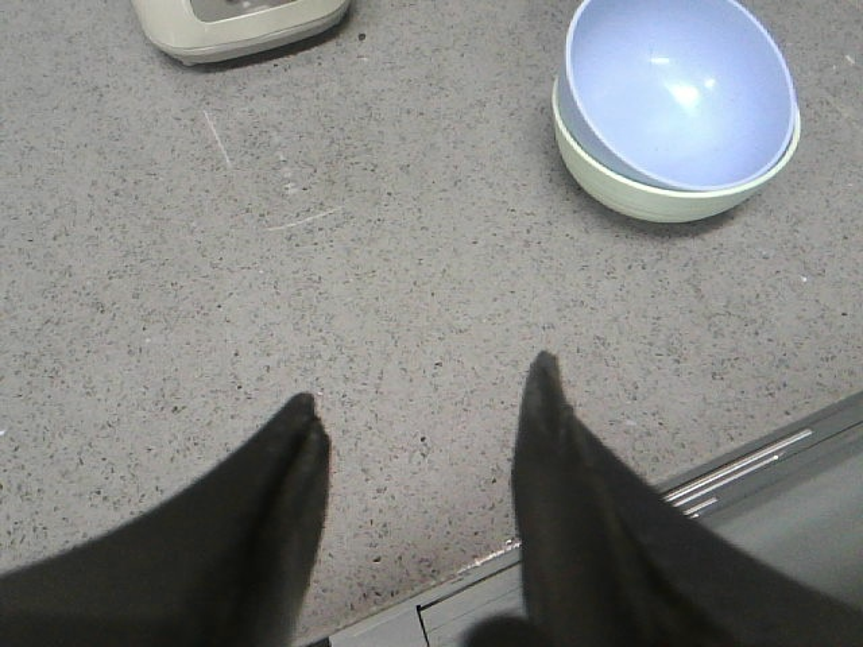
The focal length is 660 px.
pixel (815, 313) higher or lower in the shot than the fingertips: Higher.
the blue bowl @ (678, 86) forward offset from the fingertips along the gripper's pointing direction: 335 mm.
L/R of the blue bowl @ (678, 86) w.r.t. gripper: Right.
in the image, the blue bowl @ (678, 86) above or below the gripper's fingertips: Above.
